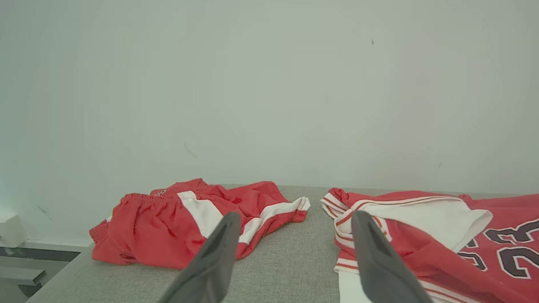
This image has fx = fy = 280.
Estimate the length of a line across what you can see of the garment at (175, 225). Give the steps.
Physical size: about 26.8 cm
Opposite edges: (94, 239), (309, 203)
Size in pixels = sqrt((309 - 94)^2 + (239 - 203)^2) = 218 px
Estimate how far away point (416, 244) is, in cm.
27.7
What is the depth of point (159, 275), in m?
0.285
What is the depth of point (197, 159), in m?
0.635
